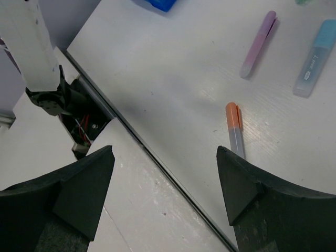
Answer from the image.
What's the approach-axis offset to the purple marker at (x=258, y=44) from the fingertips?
24.1 cm
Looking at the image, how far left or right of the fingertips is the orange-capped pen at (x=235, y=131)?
10.3 cm to the right
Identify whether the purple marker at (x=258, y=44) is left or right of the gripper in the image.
right
